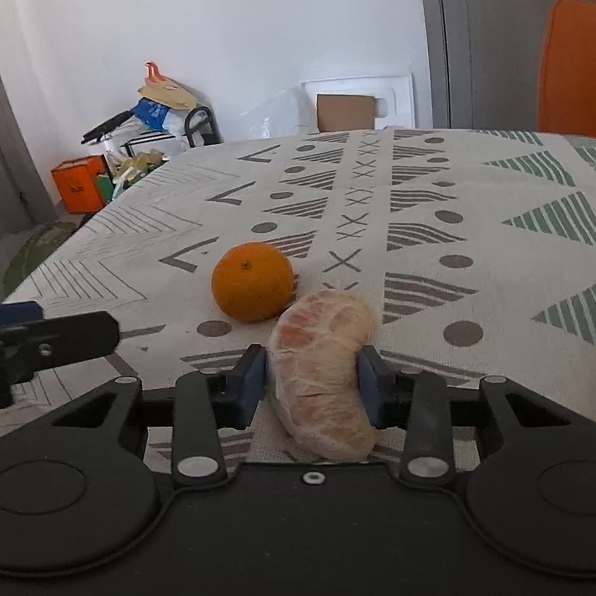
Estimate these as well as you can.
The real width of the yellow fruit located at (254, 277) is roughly 4.2 cm.
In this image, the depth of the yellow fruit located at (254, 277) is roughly 18.8 cm.
